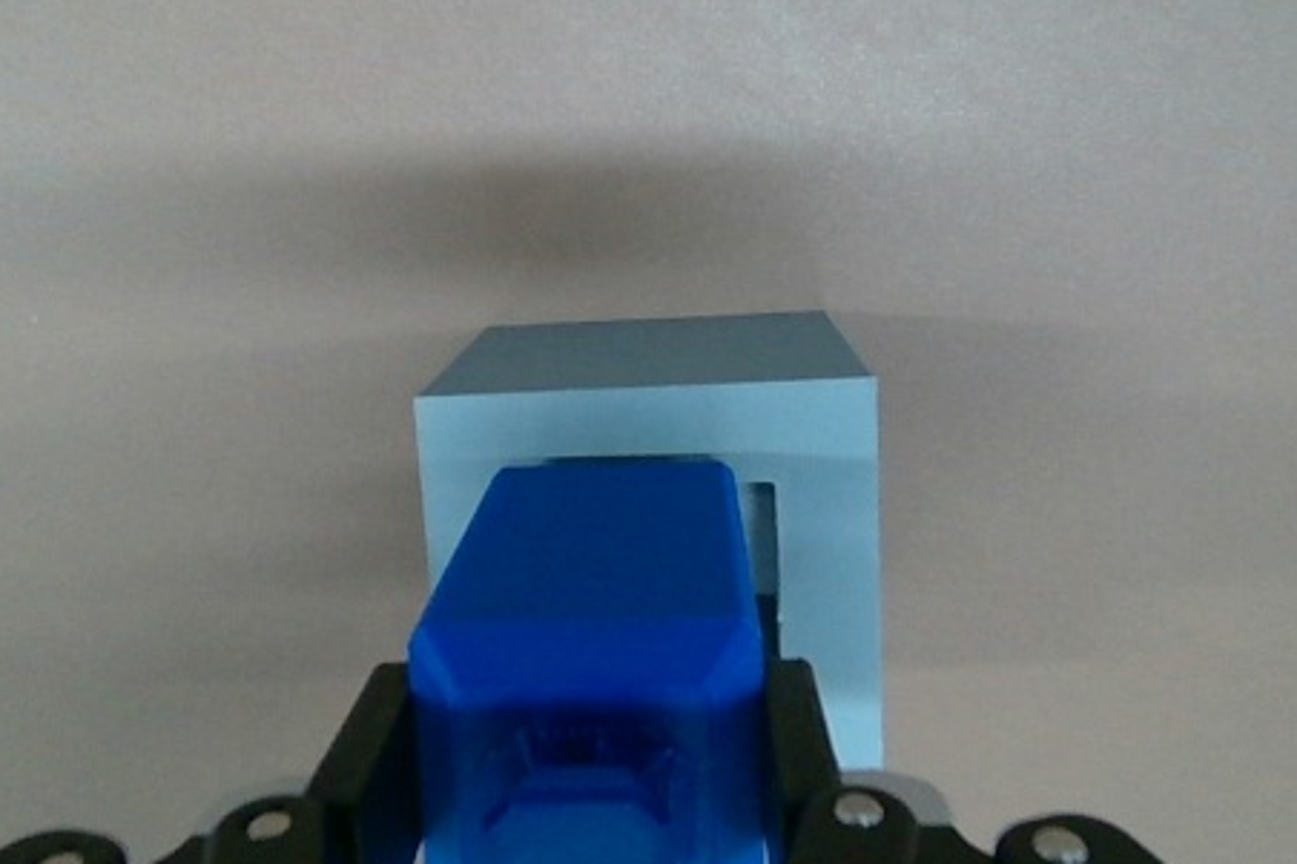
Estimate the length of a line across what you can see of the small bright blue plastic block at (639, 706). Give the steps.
True span ≈ 4.4 cm
Endpoints: (418, 714), (765, 703)
Span in pixels = sqrt((765 - 418)^2 + (714 - 703)^2) = 347 px
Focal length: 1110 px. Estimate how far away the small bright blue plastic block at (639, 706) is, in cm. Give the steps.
Distance from the camera = focal length * true span / span in pixels = 1110 * 4.4 / 347 = 14.1 cm
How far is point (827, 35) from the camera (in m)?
0.282
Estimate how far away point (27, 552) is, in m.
0.306
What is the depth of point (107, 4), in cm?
28.3
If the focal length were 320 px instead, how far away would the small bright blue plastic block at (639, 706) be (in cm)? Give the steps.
Distance from the camera = focal length * true span / span in pixels = 320 * 4.4 / 347 = 4.1 cm
